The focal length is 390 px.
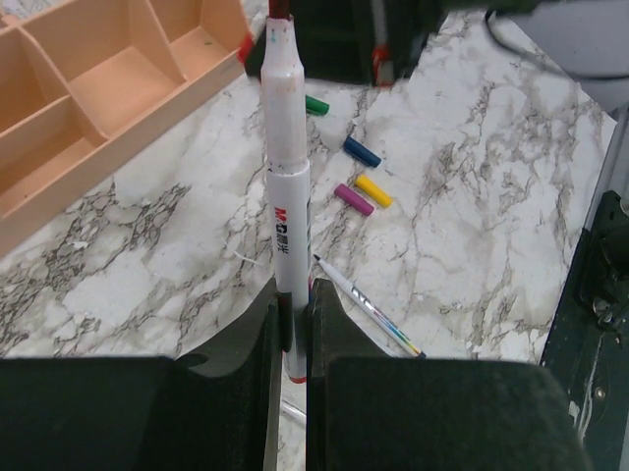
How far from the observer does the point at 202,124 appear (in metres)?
0.340

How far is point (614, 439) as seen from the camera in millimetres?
401

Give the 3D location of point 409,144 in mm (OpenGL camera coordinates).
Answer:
(101, 106, -425)

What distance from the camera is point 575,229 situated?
48.9cm

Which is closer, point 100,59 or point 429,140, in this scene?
point 100,59

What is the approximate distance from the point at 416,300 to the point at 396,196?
0.107 m

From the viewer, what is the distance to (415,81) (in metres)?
0.461

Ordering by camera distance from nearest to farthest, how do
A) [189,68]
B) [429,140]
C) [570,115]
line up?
1. [189,68]
2. [429,140]
3. [570,115]

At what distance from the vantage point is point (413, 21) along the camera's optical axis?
163 mm

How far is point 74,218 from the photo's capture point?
0.279 meters

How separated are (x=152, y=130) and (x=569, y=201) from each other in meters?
0.503

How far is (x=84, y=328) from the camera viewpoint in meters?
0.260

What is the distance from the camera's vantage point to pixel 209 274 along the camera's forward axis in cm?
30.3

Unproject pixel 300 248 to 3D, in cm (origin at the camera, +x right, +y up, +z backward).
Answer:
(-0.5, -0.2, -9.9)

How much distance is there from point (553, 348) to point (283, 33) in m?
0.458

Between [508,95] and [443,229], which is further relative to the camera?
[508,95]

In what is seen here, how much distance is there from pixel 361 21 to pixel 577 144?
52.8cm

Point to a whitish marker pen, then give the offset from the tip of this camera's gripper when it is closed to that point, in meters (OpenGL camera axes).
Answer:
(280, 196), offset (-0.001, 0.028, 0.061)
